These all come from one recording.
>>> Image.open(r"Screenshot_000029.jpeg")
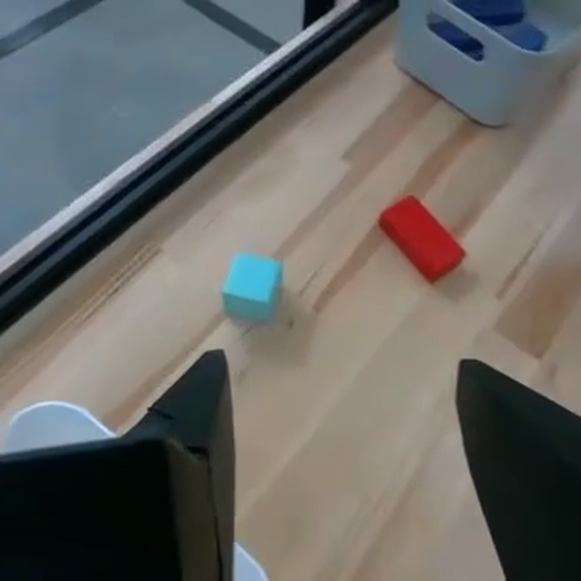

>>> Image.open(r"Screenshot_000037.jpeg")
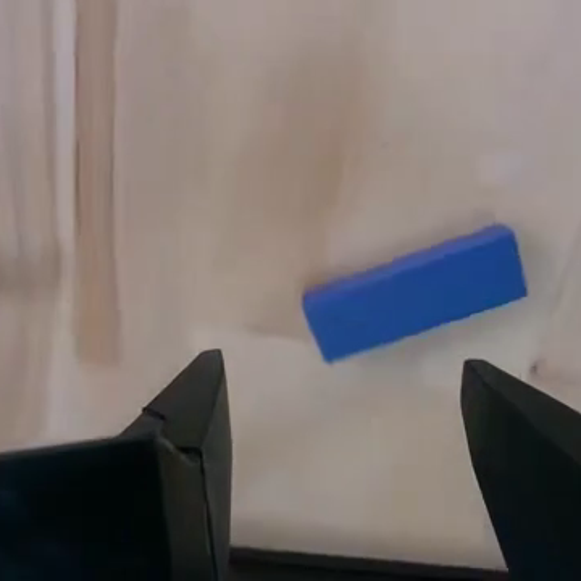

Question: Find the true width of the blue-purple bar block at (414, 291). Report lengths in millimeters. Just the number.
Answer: 27

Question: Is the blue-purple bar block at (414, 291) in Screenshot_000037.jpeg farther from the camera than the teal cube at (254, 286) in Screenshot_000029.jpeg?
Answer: no

